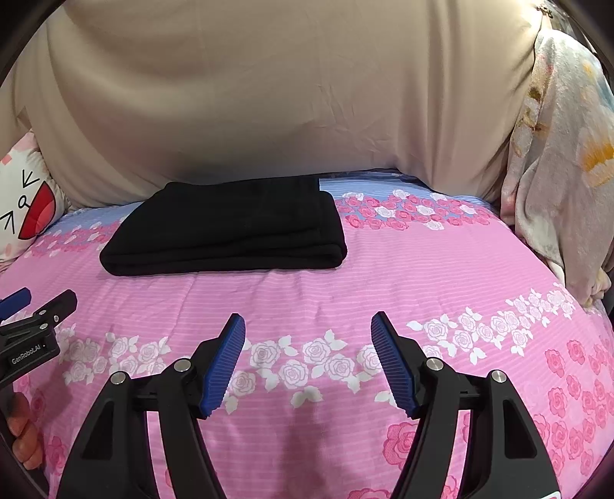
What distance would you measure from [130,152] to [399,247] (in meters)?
0.520

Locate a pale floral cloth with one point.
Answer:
(560, 172)

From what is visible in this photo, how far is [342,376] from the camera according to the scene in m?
0.153

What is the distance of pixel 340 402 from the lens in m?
0.137

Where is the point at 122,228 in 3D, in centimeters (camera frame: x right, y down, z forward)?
(-26.0, -4.2, 25.6)

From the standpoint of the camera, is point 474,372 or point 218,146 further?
point 218,146

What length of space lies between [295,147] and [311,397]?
1.243ft

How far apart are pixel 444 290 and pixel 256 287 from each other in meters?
0.197

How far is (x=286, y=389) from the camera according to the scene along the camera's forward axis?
5.72 inches

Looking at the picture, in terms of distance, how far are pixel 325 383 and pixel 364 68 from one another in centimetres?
42.6

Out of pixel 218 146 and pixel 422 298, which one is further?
pixel 218 146

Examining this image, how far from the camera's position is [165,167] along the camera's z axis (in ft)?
1.266

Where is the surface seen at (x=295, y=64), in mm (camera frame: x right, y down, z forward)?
(-20, -294, 272)

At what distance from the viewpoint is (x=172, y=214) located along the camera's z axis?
0.277 m

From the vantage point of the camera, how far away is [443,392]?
5.7cm

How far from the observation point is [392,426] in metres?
0.118

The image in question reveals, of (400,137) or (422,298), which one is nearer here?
(422,298)

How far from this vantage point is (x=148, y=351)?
0.160 meters
